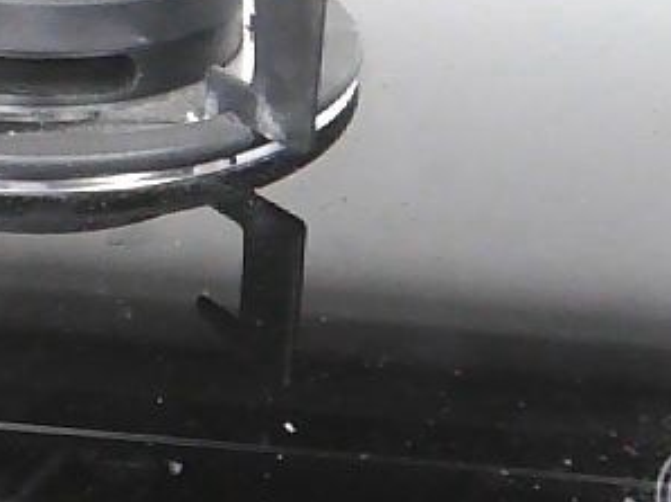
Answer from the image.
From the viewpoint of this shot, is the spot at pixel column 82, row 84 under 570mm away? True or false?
true
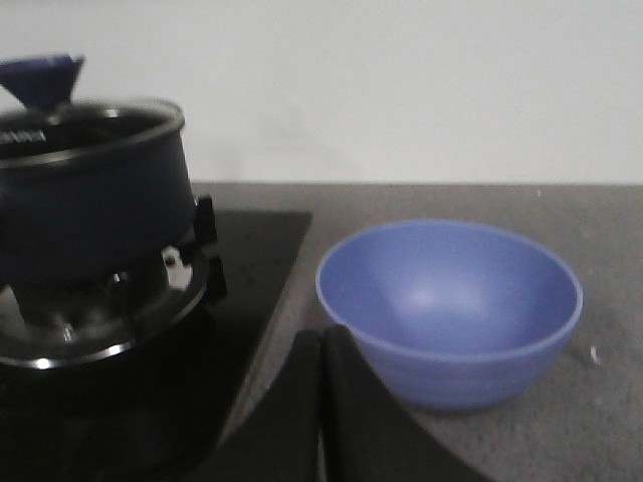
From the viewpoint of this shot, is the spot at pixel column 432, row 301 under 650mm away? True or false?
true
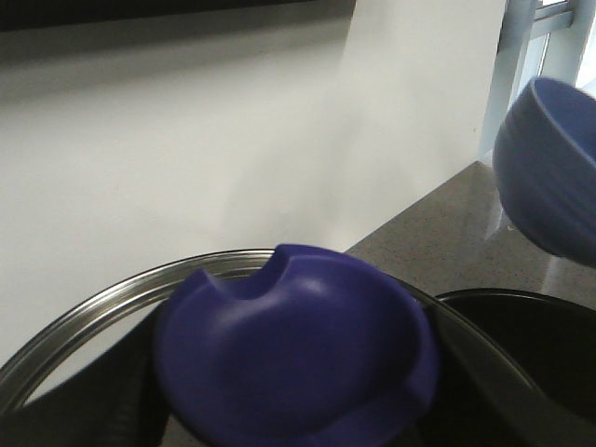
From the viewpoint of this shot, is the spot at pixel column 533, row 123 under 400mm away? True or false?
true
